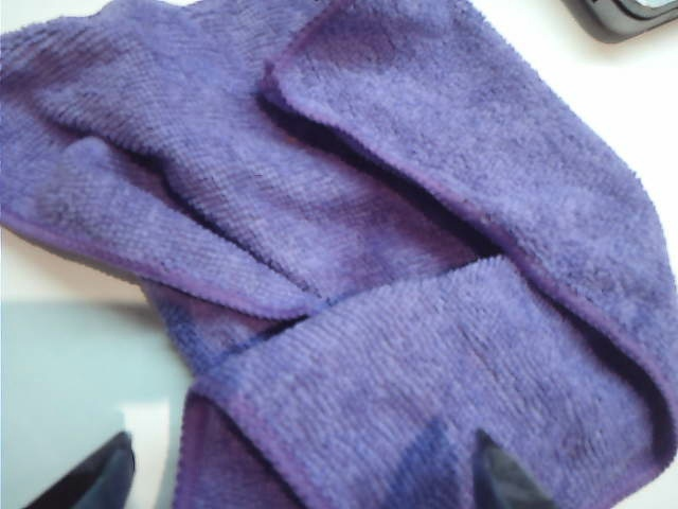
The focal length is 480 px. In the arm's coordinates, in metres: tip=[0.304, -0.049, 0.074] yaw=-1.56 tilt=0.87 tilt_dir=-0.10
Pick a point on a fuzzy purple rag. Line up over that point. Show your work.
Fuzzy purple rag: pixel (394, 257)
Going straight down, the gripper lands at: (299, 447)
Gap right in the image ≈ 0.029 m
Gap up in the image ≈ 0.057 m
Image right, in the arm's axes = (cos(yaw), sin(yaw)) = (cos(-1.56), sin(-1.56)) = (0.011, -1.000)
Image up, in the arm's axes = (-sin(yaw), cos(yaw)) = (1.000, 0.011)
Move = gap right × image right + gap up × image up = 0.029 × (0.011, -1.000) + 0.057 × (1.000, 0.011) = (0.057, -0.028) m
Target = tip + move = (0.304, -0.049) + (0.057, -0.028) = (0.361, -0.077) m
Length of the move = √(0.057² + (-0.028)²) = 0.064 m
Lined up before the move (within 0.02 m)? 0.064 ≥ 0.02, so no
